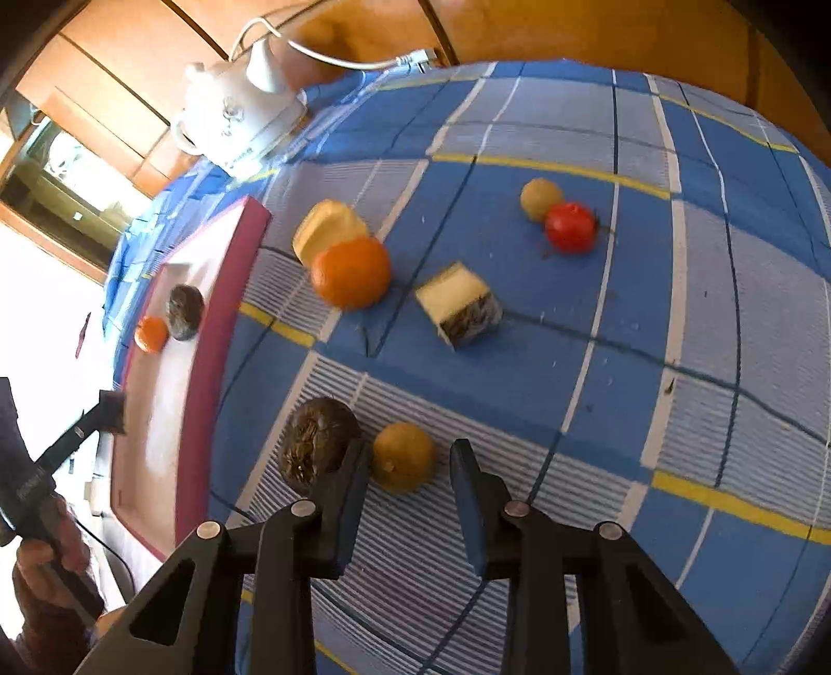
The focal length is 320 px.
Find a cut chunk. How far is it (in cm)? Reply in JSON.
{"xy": [460, 304], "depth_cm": 11.9}
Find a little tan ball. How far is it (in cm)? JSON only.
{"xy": [540, 199], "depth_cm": 13.7}
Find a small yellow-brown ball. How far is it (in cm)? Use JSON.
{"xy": [404, 456], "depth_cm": 11.4}
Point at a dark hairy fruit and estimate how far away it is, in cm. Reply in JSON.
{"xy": [317, 442], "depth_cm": 11.8}
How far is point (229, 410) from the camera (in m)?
0.17
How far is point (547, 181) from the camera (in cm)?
13.6
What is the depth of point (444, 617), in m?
0.10
